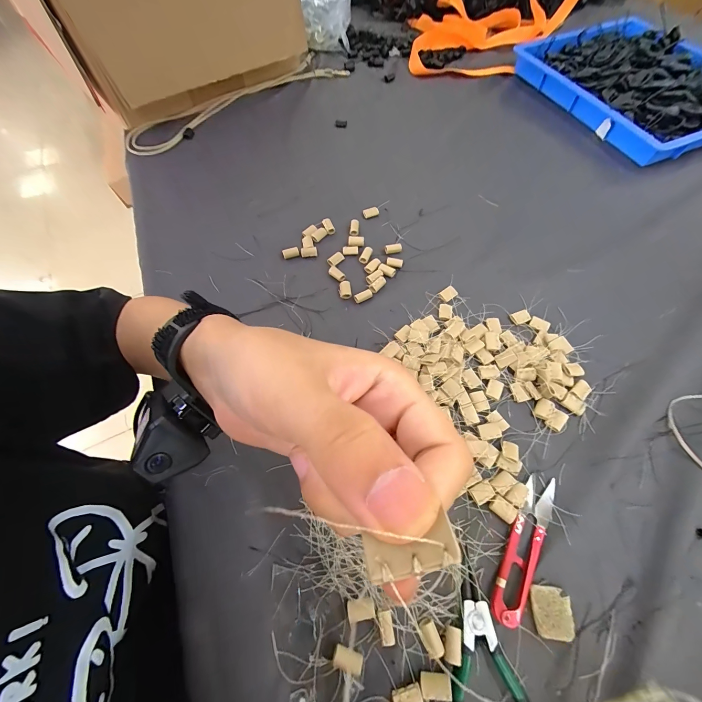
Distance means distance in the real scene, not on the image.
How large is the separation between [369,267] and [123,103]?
0.501 metres

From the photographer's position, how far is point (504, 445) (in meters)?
0.283

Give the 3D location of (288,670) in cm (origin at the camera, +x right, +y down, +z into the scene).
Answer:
(-4.5, 22.7, 21.6)

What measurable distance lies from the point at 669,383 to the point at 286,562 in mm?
406

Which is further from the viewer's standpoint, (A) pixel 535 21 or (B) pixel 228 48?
(A) pixel 535 21

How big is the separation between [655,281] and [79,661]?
0.625m

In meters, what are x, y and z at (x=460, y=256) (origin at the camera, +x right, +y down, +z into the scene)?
(0.142, -0.122, 0.390)

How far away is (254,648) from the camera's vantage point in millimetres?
220

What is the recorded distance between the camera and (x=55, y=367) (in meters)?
0.213

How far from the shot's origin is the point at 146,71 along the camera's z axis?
515mm

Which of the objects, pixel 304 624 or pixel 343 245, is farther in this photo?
pixel 343 245

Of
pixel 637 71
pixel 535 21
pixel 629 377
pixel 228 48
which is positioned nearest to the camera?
pixel 629 377

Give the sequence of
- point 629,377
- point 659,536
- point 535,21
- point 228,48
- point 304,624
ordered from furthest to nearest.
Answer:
point 535,21, point 228,48, point 629,377, point 659,536, point 304,624

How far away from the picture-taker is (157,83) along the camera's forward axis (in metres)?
0.546

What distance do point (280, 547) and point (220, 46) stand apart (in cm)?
57.3

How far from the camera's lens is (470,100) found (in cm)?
56.8

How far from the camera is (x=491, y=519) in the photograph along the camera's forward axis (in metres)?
0.259

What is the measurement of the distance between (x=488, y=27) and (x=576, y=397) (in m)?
0.832

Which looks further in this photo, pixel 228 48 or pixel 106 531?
pixel 228 48

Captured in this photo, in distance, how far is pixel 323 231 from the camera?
0.411m

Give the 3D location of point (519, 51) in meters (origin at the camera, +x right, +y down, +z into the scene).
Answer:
(0.318, -0.566, 0.572)

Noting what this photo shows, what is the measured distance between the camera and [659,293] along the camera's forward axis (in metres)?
0.350

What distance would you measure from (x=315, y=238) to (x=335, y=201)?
10.5cm
